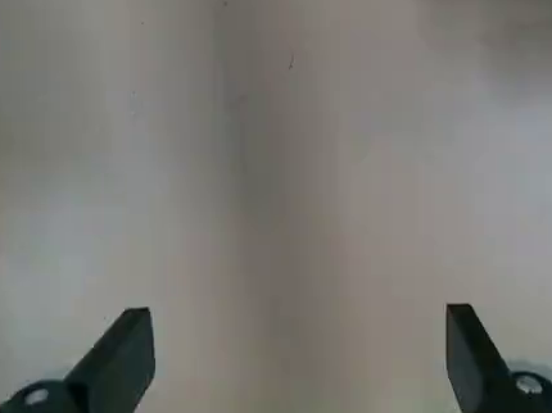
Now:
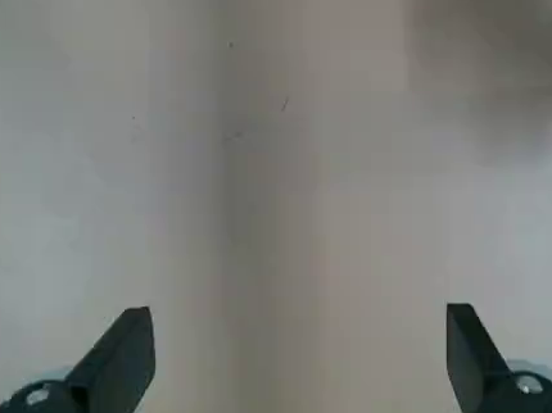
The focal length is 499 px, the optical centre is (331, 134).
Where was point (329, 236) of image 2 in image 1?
[348, 195]
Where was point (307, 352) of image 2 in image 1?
[336, 311]
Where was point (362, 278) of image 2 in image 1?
[385, 234]
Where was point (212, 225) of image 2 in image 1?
[225, 195]
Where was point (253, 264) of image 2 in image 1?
[272, 231]
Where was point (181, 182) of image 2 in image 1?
[188, 154]
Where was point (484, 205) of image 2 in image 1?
[505, 148]
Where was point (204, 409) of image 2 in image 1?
[238, 377]
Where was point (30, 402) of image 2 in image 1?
on the gripper
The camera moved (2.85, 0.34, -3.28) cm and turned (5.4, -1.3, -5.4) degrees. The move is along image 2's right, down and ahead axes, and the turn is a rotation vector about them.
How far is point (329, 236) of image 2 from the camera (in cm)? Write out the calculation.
Match in image 1: (348, 195)
Lens distortion: small
Corrected for the turn = (348, 195) rotated by (-5.4, 1.3, 5.4) degrees = (352, 245)
Parallax in x = 352 - 329 = 23 px
Pixels from centre = 352 - 331 = 21 px
Depth = (focal length * move right - pixels from centre * move ahead) / parallax = (499 * 2.85 - 21 * (-3.28)) / 23 = (1422.15 - (-68.88)) / 23 = 1491.03 / 23 = 64.8 cm
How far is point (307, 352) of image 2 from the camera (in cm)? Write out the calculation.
Match in image 1: (336, 311)
Lens distortion: small
Corrected for the turn = (336, 311) rotated by (-5.4, 1.3, 5.4) degrees = (328, 366)
Parallax in x = 328 - 307 = 21 px
Pixels from centre = 328 - 331 = -3 px
Depth = (focal length * move right - pixels from centre * move ahead) / parallax = (499 * 2.85 - (-3) * (-3.28)) / 21 = (1422.15 - 9.84) / 21 = 1412.31 / 21 = 67.3 cm
